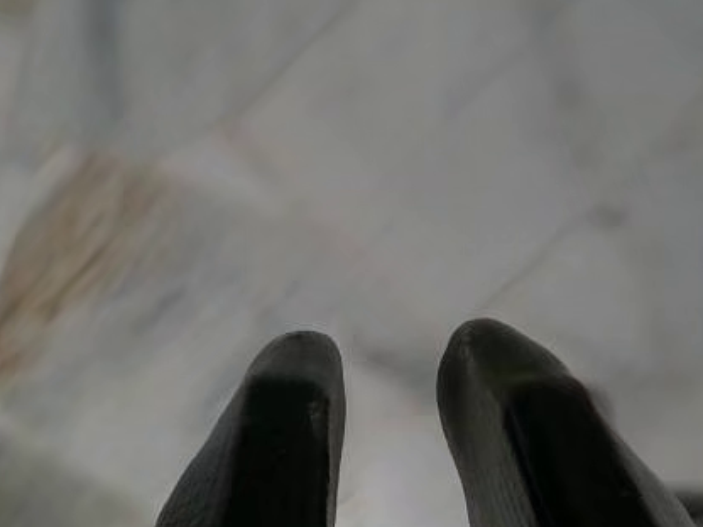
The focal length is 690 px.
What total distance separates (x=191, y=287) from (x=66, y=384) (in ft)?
0.59

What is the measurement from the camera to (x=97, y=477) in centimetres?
74.4

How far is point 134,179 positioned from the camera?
0.77 m

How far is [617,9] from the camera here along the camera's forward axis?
0.80 m

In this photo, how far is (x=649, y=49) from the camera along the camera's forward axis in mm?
792

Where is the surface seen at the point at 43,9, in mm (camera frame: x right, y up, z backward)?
(-359, 295, -811)

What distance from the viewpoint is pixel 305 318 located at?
710 mm

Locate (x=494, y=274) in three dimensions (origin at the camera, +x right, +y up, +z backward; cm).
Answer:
(14.6, -1.2, -70.5)

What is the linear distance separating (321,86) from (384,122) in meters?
0.08

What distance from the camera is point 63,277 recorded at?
76.4 centimetres

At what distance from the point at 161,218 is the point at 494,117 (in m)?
0.38

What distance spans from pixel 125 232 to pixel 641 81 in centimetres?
60.0

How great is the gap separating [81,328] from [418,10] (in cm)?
51.7

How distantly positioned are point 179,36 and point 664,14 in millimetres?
551

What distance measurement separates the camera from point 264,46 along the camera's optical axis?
2.575 feet

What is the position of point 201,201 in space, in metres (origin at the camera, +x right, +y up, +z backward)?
(-0.164, 0.066, -0.757)

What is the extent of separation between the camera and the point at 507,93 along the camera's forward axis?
776 mm

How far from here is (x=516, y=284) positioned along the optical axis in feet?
2.30
